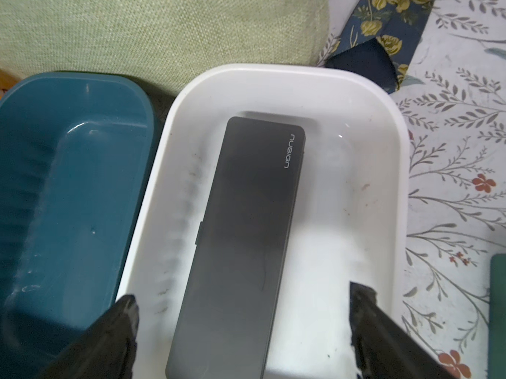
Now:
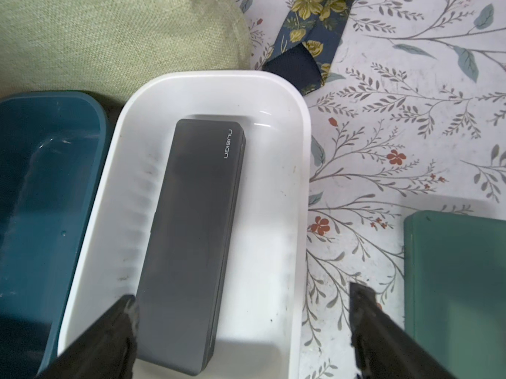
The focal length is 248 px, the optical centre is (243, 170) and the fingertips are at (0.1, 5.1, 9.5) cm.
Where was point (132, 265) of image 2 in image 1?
[173, 277]
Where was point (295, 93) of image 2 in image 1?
[387, 100]
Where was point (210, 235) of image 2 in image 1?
[266, 253]
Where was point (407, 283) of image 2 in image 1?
[494, 333]
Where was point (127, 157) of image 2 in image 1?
[175, 154]
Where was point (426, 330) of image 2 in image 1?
out of view
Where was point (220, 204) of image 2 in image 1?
[278, 220]
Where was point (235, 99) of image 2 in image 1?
[301, 99]
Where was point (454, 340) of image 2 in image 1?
out of view
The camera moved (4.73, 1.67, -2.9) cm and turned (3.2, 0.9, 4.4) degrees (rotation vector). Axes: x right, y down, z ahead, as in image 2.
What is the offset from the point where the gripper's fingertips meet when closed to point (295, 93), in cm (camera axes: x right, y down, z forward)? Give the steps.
Match in image 1: (387, 100)
Lens distortion: small
Without the rotation = (387, 100) rotated by (-3.2, -0.9, -4.4) degrees = (375, 105)
Disparity in x = 375 - 295 = 80 px
Pixels from centre = 375 - 243 = 132 px
Depth = (focal length * move right - pixels from centre * move ahead) / disparity = (248 * 4.73 - 132 * (-2.9)) / 80 = (1173.04 - (-382.8)) / 80 = 1555.84 / 80 = 19.4 cm
Right of the camera: about 4.1 cm
Down from the camera: about -5.6 cm
From the fingertips = (right, down, depth) - fingertips = (4.1, -5.6, 19.4) - (0.1, 5.1, 9.5) = (4.0, -10.7, 9.9) cm
Between the fingers? no
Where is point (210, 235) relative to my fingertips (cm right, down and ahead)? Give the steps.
Match in image 1: (266, 253)
Lens distortion: small
Without the rotation = (266, 253) rotated by (-3.2, -0.9, -4.4) degrees = (269, 267)
Disparity in x = 269 - 210 = 59 px
Pixels from centre = 269 - 243 = 26 px
Depth = (focal length * move right - pixels from centre * move ahead) / disparity = (248 * 4.73 - 26 * (-2.9)) / 59 = (1173.04 - (-75.4)) / 59 = 1248.44 / 59 = 21.2 cm
Right of the camera: about -2.8 cm
Down from the camera: about 5.2 cm
From the fingertips = (right, down, depth) - fingertips = (-2.8, 5.2, 21.2) - (0.1, 5.1, 9.5) = (-2.9, 0.1, 11.7) cm
Between the fingers? no
